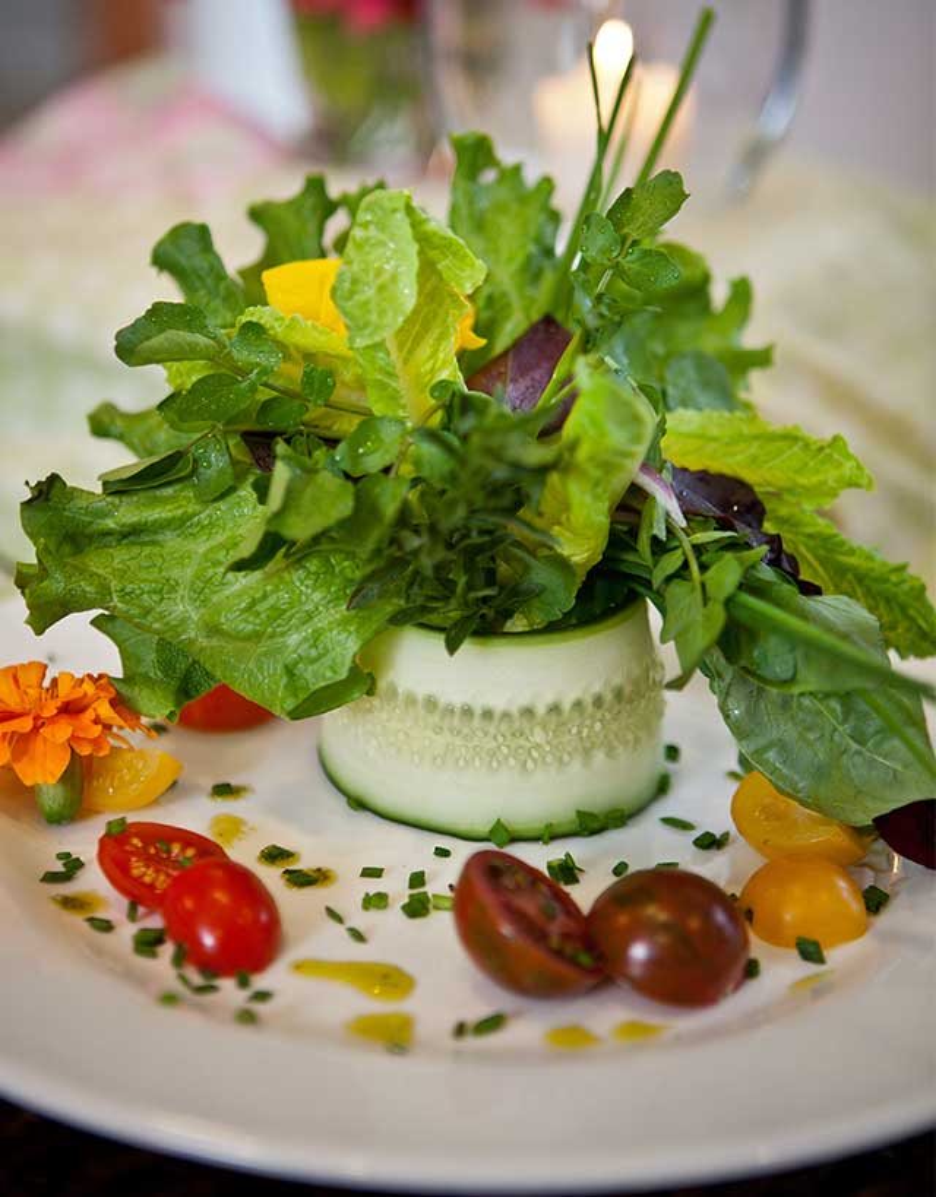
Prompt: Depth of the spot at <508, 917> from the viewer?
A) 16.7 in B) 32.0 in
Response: A) 16.7 in

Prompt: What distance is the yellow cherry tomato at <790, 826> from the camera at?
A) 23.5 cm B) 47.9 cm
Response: B) 47.9 cm

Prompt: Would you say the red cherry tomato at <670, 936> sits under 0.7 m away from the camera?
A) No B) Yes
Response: B) Yes

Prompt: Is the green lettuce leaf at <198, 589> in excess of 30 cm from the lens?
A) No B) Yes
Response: B) Yes

